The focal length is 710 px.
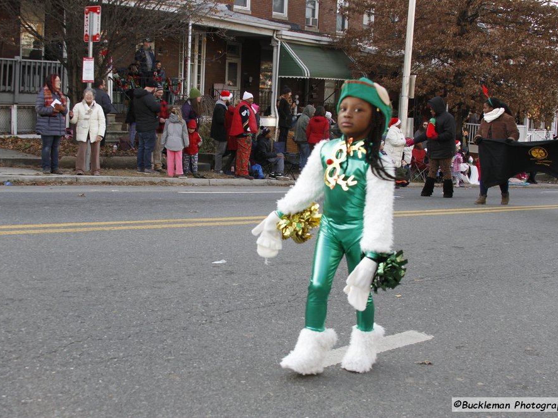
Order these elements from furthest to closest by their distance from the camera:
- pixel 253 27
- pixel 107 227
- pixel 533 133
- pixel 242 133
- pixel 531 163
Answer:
1. pixel 533 133
2. pixel 253 27
3. pixel 242 133
4. pixel 531 163
5. pixel 107 227

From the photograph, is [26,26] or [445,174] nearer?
[445,174]

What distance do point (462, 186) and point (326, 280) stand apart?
16.5 m

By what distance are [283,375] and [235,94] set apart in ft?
74.7

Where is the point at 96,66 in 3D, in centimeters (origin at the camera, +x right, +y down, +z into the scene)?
(-428, -336, 1671)

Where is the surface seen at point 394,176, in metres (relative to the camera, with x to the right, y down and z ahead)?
(0.63, -0.18, 3.94)

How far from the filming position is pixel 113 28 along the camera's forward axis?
16.1 metres

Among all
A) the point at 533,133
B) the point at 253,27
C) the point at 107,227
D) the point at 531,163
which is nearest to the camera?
the point at 107,227

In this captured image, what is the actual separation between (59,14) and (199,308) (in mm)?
13002

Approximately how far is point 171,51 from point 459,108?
34.7 ft

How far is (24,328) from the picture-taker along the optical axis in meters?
4.64

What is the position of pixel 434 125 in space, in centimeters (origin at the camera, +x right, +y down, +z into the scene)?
(295, -159, 1359)

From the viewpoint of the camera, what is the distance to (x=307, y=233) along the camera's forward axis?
437 centimetres

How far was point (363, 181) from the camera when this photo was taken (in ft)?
13.1

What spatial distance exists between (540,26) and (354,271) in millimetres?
24112

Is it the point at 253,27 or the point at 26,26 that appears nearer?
the point at 26,26

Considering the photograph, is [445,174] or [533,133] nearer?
[445,174]

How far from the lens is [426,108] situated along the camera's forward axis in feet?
109

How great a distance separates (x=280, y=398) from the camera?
3821 millimetres

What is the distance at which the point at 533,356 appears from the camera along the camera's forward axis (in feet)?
15.6

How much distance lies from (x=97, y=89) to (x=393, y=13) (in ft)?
43.8

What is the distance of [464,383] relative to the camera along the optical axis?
4208mm

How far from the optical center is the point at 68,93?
17.4 meters
